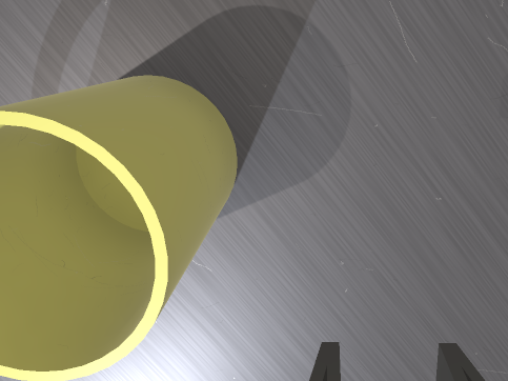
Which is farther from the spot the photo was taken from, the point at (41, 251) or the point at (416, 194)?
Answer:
The point at (416, 194).
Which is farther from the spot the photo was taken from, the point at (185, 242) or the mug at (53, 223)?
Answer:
The mug at (53, 223).
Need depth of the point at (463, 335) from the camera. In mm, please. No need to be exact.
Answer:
227 mm.
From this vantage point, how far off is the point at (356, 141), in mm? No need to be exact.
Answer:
209 mm.
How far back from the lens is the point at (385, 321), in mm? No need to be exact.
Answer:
230 mm.
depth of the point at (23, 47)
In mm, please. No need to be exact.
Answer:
216 mm.
